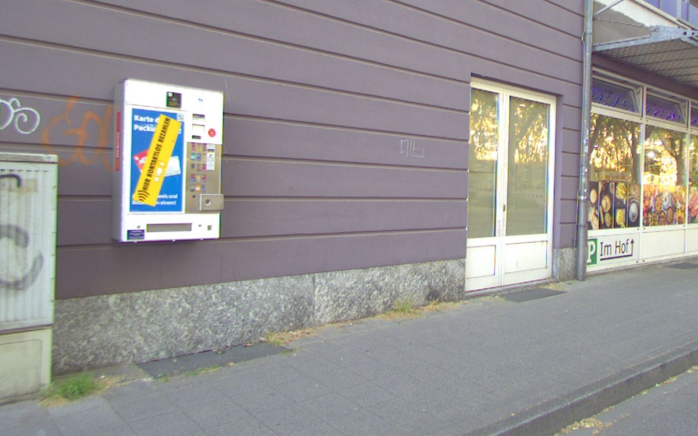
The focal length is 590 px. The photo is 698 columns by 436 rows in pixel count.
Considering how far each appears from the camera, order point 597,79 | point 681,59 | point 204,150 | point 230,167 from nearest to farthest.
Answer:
point 204,150, point 230,167, point 681,59, point 597,79

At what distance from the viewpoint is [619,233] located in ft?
29.3

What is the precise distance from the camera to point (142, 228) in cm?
398

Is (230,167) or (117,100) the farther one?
(230,167)

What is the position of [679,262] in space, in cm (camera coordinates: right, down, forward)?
(591, 77, 1005)

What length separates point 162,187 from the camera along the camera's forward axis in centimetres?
407

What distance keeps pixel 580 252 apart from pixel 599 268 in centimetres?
83

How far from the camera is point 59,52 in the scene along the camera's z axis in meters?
3.87

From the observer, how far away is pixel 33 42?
3.80 meters

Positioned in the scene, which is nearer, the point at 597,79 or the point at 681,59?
the point at 681,59

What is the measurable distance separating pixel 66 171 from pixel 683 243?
10473mm

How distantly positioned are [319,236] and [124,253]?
1.64 meters

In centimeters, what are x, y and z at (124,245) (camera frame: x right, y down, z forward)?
(-152, 17, 418)

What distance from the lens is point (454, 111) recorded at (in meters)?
6.25

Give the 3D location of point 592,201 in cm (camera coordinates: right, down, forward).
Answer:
(362, -23, 841)

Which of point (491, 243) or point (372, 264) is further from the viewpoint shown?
point (491, 243)

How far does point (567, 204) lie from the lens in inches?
304

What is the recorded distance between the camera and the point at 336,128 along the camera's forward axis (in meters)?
5.28

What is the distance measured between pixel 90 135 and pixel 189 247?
1.01 meters

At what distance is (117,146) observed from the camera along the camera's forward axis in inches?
162

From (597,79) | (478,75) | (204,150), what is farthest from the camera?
(597,79)

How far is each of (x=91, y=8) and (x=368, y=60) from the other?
2388 millimetres

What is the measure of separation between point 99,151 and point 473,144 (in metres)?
4.13
